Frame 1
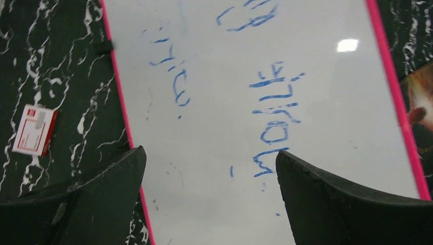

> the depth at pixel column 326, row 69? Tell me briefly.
Roughly 20 centimeters from the viewpoint.
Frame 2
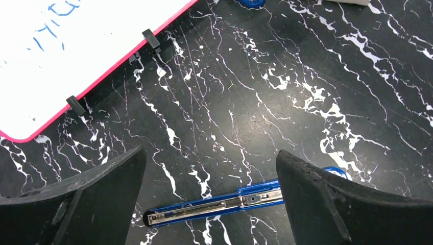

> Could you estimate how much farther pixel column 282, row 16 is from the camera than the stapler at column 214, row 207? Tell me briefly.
Something like 5 centimeters.
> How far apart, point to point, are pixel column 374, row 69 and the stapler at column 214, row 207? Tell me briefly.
Looks like 31 centimeters.
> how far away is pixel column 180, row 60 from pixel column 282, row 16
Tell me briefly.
roughly 18 centimeters
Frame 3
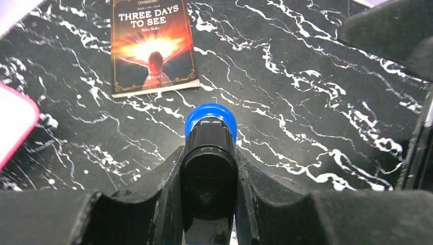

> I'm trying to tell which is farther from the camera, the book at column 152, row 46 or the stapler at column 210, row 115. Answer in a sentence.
That's the book.
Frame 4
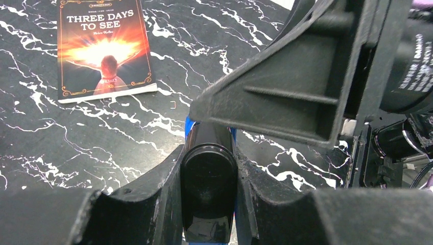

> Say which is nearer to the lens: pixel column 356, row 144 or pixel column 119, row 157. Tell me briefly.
Closer: pixel column 119, row 157
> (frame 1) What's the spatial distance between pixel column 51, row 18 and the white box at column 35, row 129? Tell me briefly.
17 centimeters
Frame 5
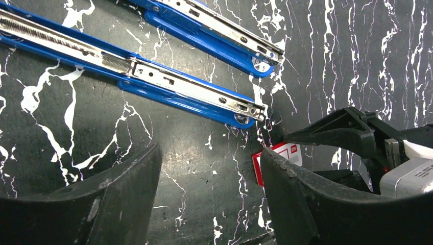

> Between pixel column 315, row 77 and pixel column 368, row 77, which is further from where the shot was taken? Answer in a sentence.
I think pixel column 368, row 77.
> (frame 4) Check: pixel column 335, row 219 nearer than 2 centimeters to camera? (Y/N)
N.
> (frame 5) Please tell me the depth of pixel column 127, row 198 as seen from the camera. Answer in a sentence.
The depth is 9 centimeters.
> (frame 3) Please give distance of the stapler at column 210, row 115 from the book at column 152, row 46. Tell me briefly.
Around 29 centimeters, point to point.
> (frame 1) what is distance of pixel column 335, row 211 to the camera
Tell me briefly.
7 centimeters, roughly.
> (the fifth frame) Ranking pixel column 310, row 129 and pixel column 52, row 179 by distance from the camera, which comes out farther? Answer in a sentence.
It would be pixel column 310, row 129.
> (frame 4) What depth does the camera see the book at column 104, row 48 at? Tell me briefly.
About 37 centimeters from the camera.
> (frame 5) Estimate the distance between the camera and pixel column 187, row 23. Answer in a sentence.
The depth is 20 centimeters.
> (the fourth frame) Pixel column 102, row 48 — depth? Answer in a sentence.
Its depth is about 36 centimeters.
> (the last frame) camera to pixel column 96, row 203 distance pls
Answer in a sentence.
That's 7 centimeters.
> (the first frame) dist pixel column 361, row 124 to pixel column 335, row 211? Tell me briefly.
Approximately 14 centimeters.
